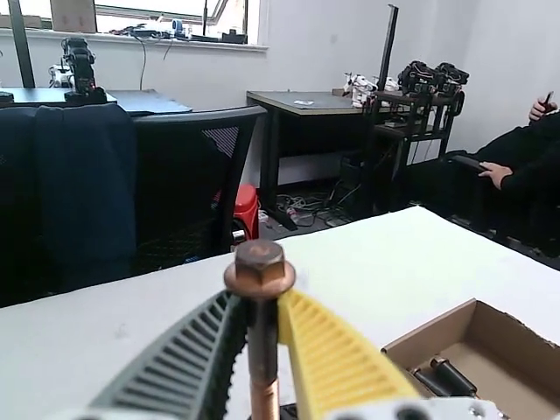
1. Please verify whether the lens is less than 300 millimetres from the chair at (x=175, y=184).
No.
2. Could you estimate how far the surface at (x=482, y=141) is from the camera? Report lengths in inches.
115.7 inches.
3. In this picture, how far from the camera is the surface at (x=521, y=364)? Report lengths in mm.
487 millimetres.
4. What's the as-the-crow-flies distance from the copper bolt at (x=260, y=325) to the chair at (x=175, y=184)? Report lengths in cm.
69.7 centimetres.
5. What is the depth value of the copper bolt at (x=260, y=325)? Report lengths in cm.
12.5 centimetres.
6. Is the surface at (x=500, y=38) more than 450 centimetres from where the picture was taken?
No.
